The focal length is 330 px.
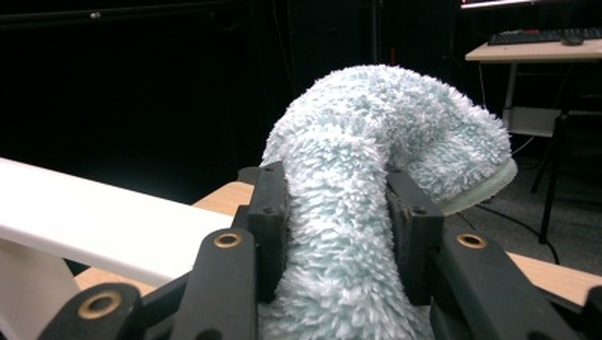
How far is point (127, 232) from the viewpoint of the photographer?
120 millimetres

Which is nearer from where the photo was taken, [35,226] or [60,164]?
[35,226]

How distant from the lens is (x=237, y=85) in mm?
1693

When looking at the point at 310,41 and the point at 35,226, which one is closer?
the point at 35,226

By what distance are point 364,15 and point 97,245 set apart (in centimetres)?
223.4

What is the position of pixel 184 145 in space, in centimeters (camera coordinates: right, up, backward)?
(-52.8, 11.2, -147.4)

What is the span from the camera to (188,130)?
4.865 feet

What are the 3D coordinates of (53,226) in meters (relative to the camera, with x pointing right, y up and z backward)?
(-0.093, -0.021, -0.122)

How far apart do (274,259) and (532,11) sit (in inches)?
82.88

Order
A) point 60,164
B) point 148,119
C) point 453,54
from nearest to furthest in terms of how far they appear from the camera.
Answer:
point 60,164, point 148,119, point 453,54

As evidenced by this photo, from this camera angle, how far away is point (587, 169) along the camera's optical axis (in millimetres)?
1631

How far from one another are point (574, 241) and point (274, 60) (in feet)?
5.074

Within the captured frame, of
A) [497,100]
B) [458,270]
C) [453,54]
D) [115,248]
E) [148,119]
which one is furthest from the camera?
[497,100]

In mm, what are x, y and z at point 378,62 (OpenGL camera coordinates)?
(515, 715, -2165)

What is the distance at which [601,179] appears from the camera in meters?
1.658

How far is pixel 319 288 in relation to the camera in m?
0.070

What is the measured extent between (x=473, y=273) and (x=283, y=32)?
1.727 meters

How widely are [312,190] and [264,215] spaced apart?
18 mm

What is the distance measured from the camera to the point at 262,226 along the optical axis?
7.3 cm

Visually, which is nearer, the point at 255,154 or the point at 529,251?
the point at 529,251

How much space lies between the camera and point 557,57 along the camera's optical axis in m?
1.241

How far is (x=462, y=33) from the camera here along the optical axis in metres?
1.630

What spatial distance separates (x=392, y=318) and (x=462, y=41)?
1890 mm
